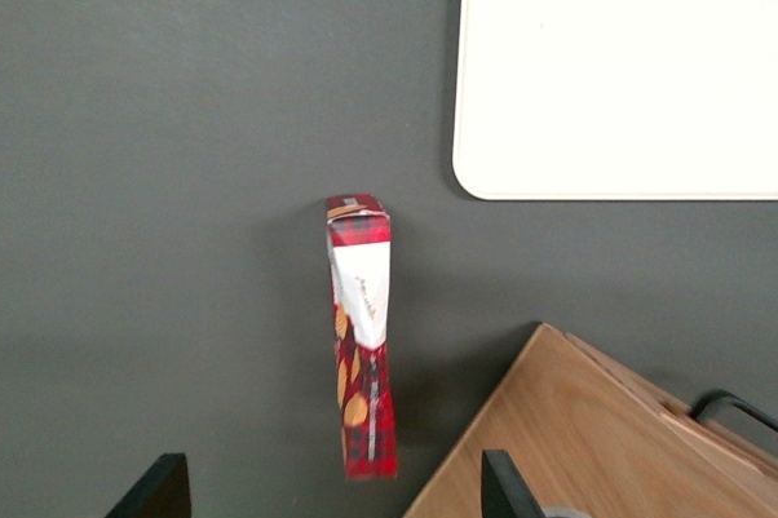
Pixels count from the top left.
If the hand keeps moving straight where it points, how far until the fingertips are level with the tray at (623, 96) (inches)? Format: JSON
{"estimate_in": 11.1}
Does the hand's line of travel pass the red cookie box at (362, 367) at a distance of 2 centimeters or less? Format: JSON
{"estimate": false}
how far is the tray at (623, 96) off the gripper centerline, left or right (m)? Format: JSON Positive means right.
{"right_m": 0.226}
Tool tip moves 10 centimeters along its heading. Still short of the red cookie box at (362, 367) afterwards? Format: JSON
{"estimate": true}
